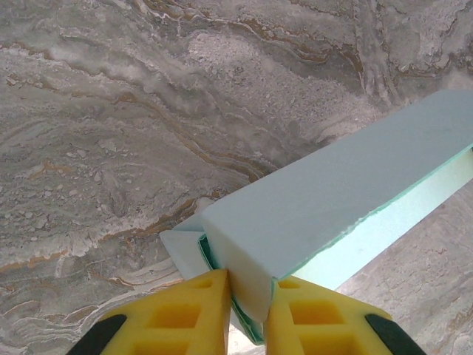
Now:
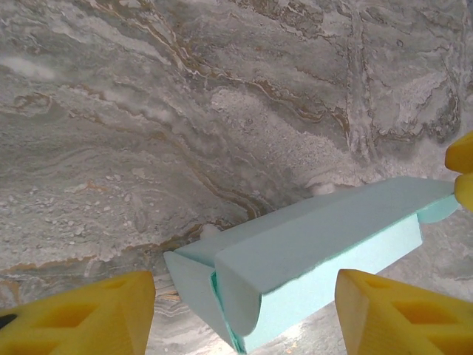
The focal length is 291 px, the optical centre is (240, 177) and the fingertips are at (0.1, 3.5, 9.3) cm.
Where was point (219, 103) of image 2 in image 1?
[198, 51]
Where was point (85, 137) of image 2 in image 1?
[32, 107]
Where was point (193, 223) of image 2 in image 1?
[184, 199]
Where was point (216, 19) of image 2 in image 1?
out of view
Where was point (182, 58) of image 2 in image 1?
[145, 0]
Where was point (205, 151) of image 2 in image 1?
[188, 111]
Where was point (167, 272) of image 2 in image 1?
[160, 260]
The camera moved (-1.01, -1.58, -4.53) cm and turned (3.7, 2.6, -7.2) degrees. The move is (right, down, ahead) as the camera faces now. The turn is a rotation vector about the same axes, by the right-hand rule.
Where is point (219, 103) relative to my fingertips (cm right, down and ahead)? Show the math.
Same point in image 1: (198, 51)
Lens distortion: small
Corrected for the turn = (198, 51) rotated by (-3.7, -2.6, 7.2) degrees = (200, 67)
Disparity in y = 67 - 103 = -36 px
Pixels from centre = 67 - 177 = -110 px
Depth = (focal length * move down - pixels from centre * move ahead) / disparity = (291 * (-1.58) - (-110) * (-4.53)) / (-36) = (-459.78 - 498.3) / (-36) = -958.08 / (-36) = 26.6 cm
Right of the camera = (x - centre x) * depth / focal length = (219 - 240) * 26.6 / 291 = -1.9 cm
Down from the camera = (y - centre y) * depth / focal length = (103 - 177) * 26.6 / 291 = -6.8 cm
From the fingertips = (right, down, depth) - fingertips = (-1.9, -6.8, 26.6) - (0.1, 3.5, 9.3) = (-2.0, -10.3, 17.3) cm
Would closing now pinch that exact spot? no
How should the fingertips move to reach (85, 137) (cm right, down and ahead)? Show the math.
Same point in image 1: (32, 107)
Lens distortion: small
Corrected for the turn = (32, 107) rotated by (-3.7, -2.6, 7.2) degrees = (25, 98)
Disparity in x = 25 - 85 = -60 px
Pixels from centre = 25 - 240 = -215 px
Depth = (focal length * move right - pixels from centre * move ahead) / disparity = (291 * (-1.01) - (-215) * (-4.53)) / (-60) = (-293.91 - 973.95) / (-60) = -1267.86 / (-60) = 21.1 cm
Right of the camera = (x - centre x) * depth / focal length = (85 - 240) * 21.1 / 291 = -11.2 cm
Down from the camera = (y - centre y) * depth / focal length = (137 - 177) * 21.1 / 291 = -2.9 cm
From the fingertips = (right, down, depth) - fingertips = (-11.2, -2.9, 21.1) - (0.1, 3.5, 9.3) = (-11.3, -6.4, 11.8) cm
Would closing now pinch that exact spot? no
